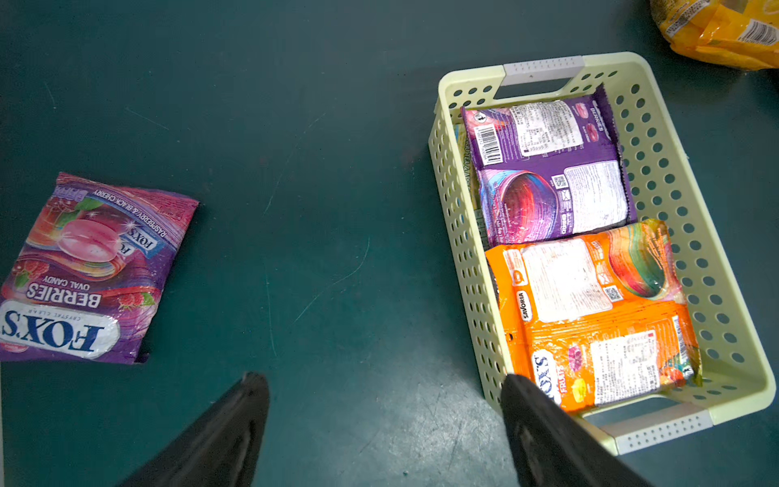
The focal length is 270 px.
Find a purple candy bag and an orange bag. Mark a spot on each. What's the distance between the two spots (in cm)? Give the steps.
Purple candy bag: at (547, 156), depth ≈ 24.8 cm
Orange bag: at (601, 340), depth ≈ 22.0 cm
Gap across the image ≈ 15.0 cm
Depth gap = 24.8 − 22.0 = 2.8 cm
Total distance = √(gap across the image² + depth gap²) = √(15.0² + 2.8²) = 15.3 cm
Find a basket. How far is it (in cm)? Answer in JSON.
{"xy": [672, 183], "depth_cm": 24.6}
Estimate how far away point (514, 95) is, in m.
0.282
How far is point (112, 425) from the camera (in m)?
0.237
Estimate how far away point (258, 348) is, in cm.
25.9
